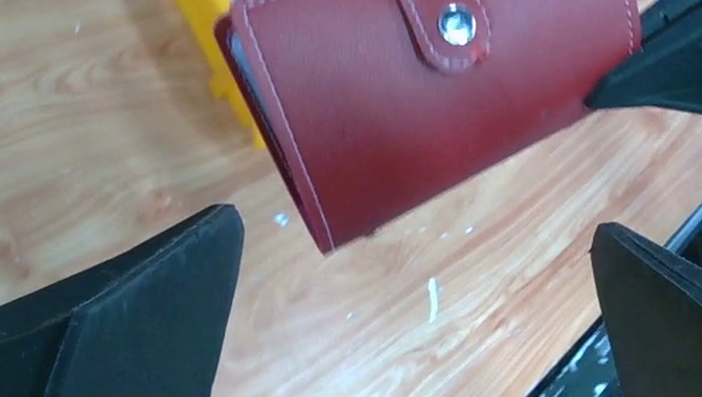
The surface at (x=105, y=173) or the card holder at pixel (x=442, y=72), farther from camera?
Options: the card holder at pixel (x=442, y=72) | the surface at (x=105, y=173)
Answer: the surface at (x=105, y=173)
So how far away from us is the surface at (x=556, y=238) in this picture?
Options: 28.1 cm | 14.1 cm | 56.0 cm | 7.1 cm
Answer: 56.0 cm
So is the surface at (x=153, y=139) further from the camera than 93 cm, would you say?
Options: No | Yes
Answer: No
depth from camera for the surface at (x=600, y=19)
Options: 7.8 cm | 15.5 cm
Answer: 15.5 cm
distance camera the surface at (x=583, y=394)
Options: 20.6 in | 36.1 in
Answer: 20.6 in
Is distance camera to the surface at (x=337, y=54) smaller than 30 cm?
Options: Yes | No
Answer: Yes
